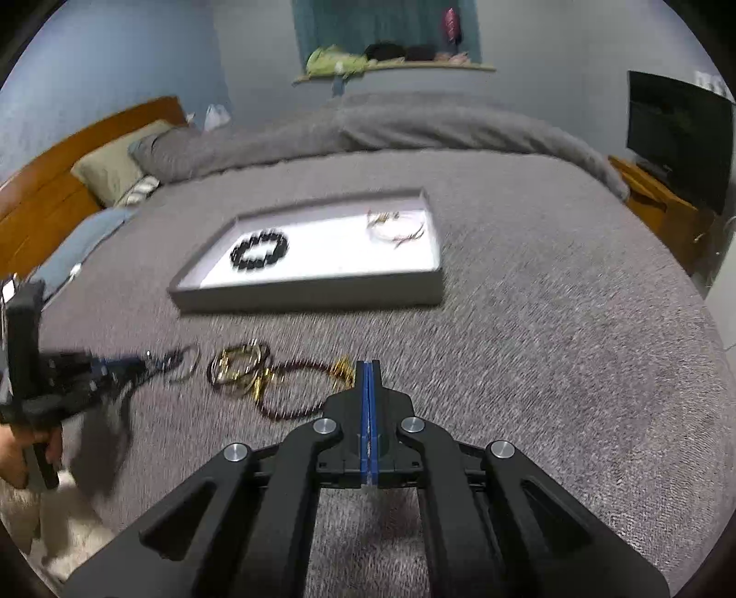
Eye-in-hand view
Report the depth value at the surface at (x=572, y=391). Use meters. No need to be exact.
Estimated at 0.16 m.
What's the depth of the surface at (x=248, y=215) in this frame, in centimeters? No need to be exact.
The camera is 40 cm from the surface at (x=248, y=215).
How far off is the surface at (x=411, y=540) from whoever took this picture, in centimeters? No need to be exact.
Looks like 12 cm.
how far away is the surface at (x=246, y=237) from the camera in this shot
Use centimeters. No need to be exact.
I'd estimate 41 cm.
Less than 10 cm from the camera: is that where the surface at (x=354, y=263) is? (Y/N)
N
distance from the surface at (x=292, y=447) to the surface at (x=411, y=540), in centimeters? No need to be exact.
roughly 12 cm
